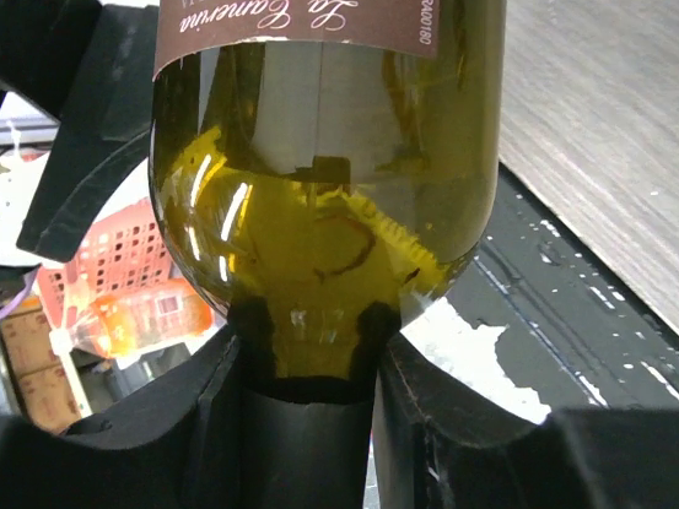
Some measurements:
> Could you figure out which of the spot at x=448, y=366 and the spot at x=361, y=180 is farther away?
spot at x=448, y=366
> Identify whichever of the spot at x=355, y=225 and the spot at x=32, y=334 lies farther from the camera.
spot at x=32, y=334
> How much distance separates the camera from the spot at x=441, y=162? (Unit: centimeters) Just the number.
8.7
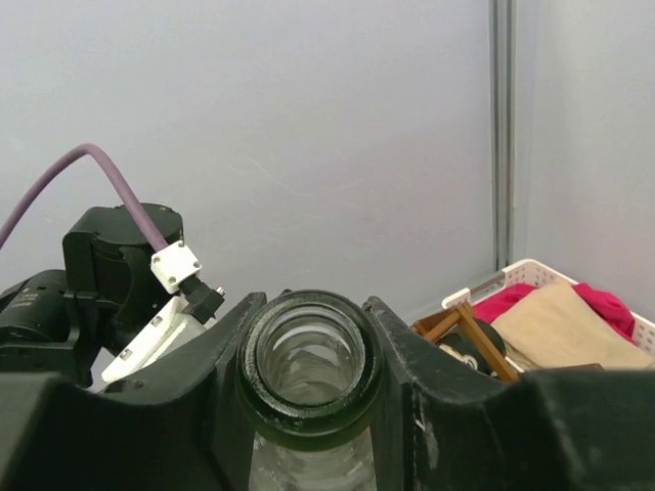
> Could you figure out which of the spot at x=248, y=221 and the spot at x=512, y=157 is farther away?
spot at x=512, y=157
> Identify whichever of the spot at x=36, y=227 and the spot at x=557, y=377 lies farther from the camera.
spot at x=36, y=227
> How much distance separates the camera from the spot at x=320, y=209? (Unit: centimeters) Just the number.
75.6
